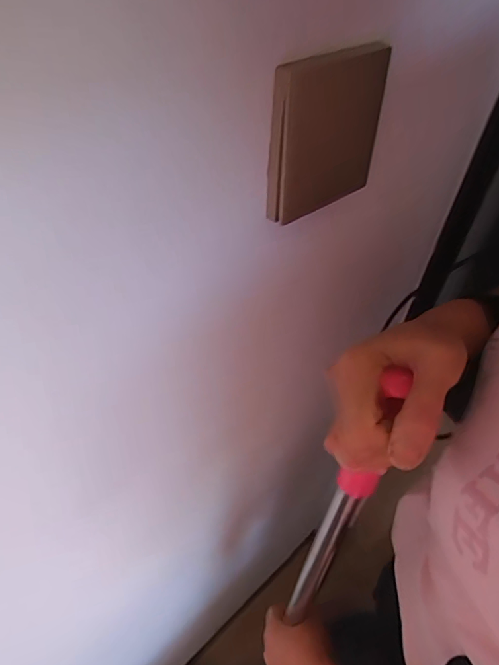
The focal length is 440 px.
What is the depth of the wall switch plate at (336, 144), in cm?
26.3
